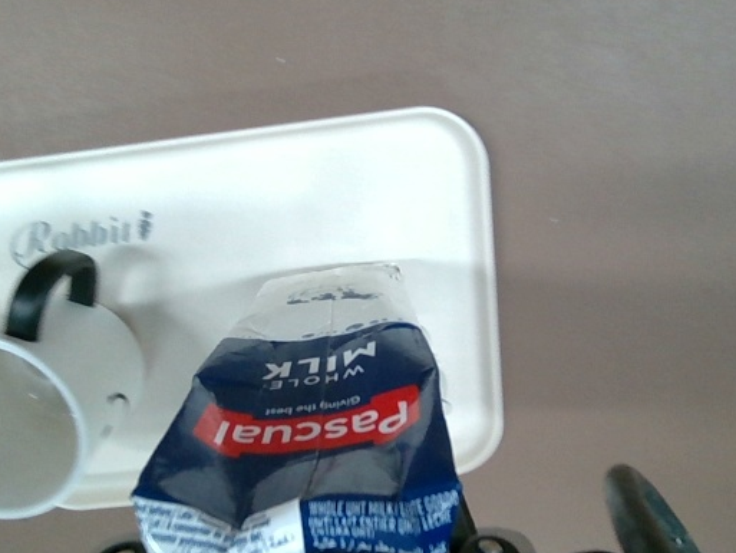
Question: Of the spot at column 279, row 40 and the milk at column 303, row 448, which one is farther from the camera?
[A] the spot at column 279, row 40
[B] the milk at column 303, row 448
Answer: A

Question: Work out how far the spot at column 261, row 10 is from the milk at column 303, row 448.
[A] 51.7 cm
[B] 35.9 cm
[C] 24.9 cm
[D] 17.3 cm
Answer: C

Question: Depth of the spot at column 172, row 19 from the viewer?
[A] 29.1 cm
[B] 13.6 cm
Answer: A

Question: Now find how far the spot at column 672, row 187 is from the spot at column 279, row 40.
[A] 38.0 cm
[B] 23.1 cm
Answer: B

